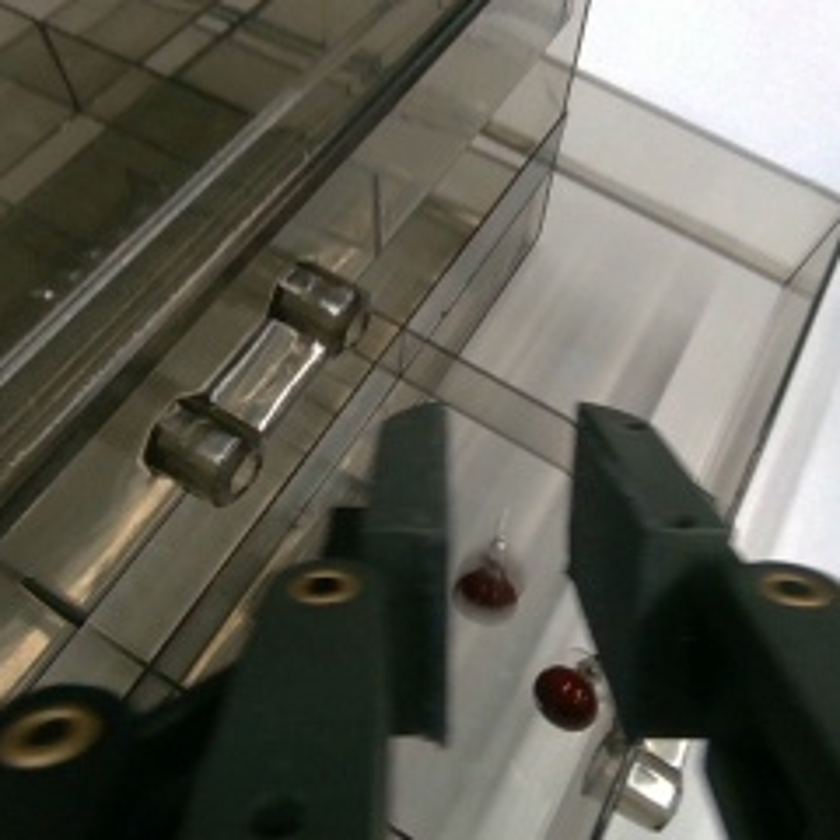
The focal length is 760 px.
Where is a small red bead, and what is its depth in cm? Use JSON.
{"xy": [565, 691], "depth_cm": 11.2}
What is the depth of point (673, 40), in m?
0.277
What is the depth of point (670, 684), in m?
0.077
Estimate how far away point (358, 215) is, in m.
0.113
